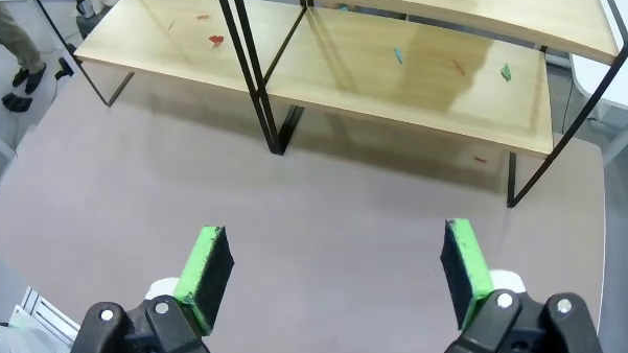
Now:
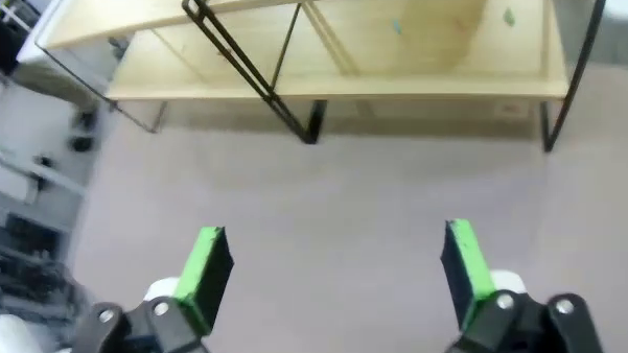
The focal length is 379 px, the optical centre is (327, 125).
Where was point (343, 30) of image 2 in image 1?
[344, 47]
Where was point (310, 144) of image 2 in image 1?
[277, 154]
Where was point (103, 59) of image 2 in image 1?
[66, 23]
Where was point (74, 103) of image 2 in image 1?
[23, 60]
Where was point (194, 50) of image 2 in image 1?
[183, 30]
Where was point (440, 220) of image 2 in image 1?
[400, 254]
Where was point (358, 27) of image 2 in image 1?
[361, 48]
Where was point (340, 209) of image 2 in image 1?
[299, 225]
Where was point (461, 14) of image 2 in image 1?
[462, 59]
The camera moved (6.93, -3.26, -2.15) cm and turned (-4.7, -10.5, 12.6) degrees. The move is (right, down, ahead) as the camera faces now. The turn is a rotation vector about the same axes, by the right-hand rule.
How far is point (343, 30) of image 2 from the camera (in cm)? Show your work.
In image 1: (344, 47)
Lens distortion: small
Without the rotation = (344, 47) rotated by (4.7, 10.5, -12.6) degrees = (394, 2)
Disparity in x = 394 - 343 = 51 px
Pixels from centre = 394 - 327 = 67 px
Depth = (focal length × move right - pixels from centre × move ahead) / disparity = (379 × 6.93 - 67 × (-2.15)) / 51 = (2626.47 - (-144.05)) / 51 = 2770.52 / 51 = 54.3 cm
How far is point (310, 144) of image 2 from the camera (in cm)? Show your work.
In image 1: (277, 154)
Lens distortion: small
Without the rotation = (277, 154) rotated by (4.7, 10.5, -12.6) degrees = (350, 125)
Disparity in x = 350 - 310 = 40 px
Pixels from centre = 350 - 327 = 23 px
Depth = (focal length × move right - pixels from centre × move ahead) / disparity = (379 × 6.93 - 23 × (-2.15)) / 40 = (2626.47 - (-49.45)) / 40 = 2675.92 / 40 = 66.9 cm
